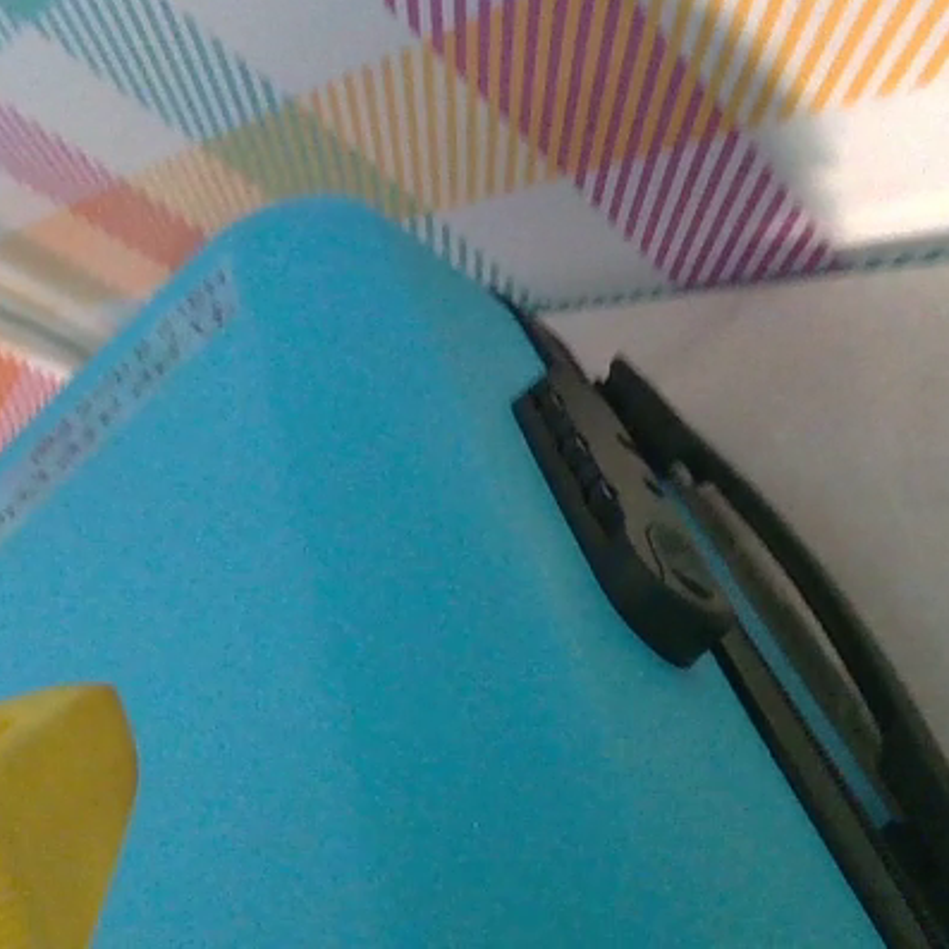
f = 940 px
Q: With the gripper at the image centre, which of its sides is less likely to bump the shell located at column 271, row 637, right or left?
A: right
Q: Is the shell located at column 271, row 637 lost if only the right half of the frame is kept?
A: yes
